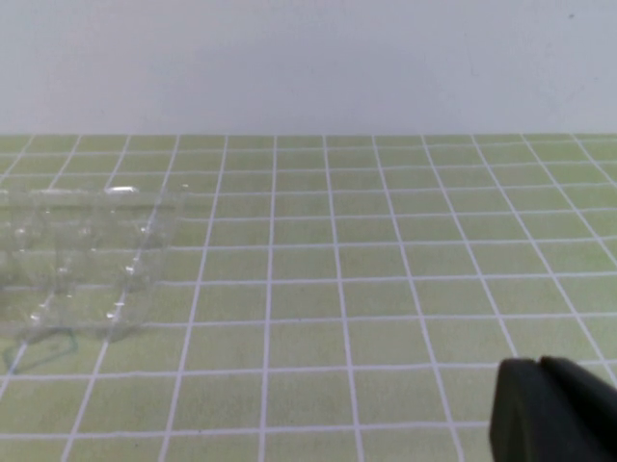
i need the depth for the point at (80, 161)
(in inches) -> 21.1 inches or so.
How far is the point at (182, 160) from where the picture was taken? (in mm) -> The camera is 538 millimeters from the point at (182, 160).
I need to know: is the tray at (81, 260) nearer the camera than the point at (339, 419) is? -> No
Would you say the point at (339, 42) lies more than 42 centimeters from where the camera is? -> Yes
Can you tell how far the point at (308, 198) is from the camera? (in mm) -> The point at (308, 198) sits about 485 millimeters away.
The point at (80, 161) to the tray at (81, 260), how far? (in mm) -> I get 155 millimeters.
